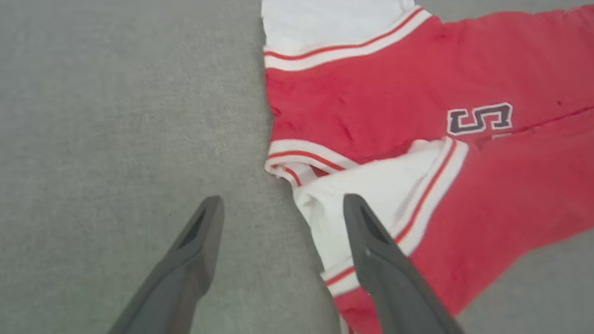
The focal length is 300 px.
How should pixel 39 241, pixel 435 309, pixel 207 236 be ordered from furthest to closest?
pixel 39 241
pixel 207 236
pixel 435 309

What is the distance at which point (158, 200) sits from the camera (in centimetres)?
20.2

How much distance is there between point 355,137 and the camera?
0.233m

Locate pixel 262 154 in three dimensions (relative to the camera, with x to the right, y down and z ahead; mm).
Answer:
(-26, -10, 225)

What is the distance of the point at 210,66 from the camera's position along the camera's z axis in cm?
24.5

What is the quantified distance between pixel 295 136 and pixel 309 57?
7.7cm

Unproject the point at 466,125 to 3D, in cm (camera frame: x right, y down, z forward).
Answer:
(14.5, -3.6, 25.7)

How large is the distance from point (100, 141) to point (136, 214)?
0.203 ft

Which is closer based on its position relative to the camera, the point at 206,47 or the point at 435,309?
the point at 435,309

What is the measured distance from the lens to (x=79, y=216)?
0.190m

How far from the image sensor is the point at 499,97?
0.908 feet

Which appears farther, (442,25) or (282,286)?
(442,25)

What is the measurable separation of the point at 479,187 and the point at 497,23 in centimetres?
19.9

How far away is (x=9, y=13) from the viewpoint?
23.6cm

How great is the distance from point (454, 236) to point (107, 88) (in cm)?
28.0

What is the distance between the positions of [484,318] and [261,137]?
0.704 feet

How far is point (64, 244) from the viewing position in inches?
7.23

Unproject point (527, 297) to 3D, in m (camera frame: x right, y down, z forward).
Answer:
(0.183, 0.104, 0.242)

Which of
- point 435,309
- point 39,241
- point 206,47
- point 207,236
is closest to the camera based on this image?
point 435,309

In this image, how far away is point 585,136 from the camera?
0.905 ft

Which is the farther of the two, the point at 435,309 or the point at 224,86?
the point at 224,86

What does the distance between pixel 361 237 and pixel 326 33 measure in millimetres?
232

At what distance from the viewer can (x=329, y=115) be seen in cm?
23.7
